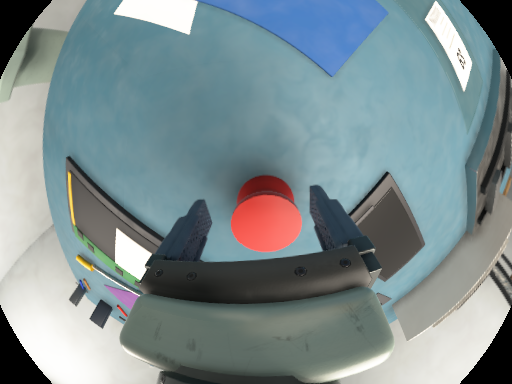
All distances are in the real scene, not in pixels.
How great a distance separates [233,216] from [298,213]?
0.202 feet

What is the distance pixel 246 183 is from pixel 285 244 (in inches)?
3.17

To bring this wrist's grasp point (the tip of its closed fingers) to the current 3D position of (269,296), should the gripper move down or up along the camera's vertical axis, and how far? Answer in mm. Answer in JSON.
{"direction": "down", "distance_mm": 22}

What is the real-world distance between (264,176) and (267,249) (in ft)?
0.27

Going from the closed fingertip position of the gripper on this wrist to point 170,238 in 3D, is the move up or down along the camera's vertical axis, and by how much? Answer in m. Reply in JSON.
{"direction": "down", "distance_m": 0.018}

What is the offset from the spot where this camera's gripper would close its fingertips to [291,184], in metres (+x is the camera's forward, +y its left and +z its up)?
(0.045, -0.041, 0.022)

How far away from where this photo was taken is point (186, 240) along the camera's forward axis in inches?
4.02

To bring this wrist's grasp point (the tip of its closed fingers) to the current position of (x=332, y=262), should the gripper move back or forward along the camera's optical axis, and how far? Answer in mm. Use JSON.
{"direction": "back", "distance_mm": 97}

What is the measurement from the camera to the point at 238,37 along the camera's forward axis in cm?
12.5

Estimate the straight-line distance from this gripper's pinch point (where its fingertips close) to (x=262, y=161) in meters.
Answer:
0.06

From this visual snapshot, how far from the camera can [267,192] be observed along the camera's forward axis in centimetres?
15.2

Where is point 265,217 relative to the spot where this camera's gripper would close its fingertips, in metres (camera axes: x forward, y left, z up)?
(0.004, -0.007, -0.011)

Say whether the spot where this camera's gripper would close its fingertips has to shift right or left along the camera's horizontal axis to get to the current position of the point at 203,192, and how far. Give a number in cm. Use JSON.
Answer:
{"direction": "left", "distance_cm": 6.8}

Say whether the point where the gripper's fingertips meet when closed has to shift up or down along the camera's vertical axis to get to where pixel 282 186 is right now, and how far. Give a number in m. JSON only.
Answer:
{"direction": "up", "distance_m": 0.019}

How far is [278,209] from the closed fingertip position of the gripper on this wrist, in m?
0.02

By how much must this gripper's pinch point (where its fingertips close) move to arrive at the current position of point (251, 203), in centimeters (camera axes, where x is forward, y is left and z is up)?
(-0.2, 0.6, 0.2)

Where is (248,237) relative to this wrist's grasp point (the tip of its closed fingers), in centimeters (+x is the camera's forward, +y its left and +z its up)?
(1.6, 0.9, -3.4)

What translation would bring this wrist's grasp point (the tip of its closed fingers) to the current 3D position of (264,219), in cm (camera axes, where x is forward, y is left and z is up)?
(0.5, -0.6, -1.3)

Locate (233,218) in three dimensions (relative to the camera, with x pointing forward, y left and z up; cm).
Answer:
(15.9, 2.2, -2.5)

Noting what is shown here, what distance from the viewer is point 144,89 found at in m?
0.15
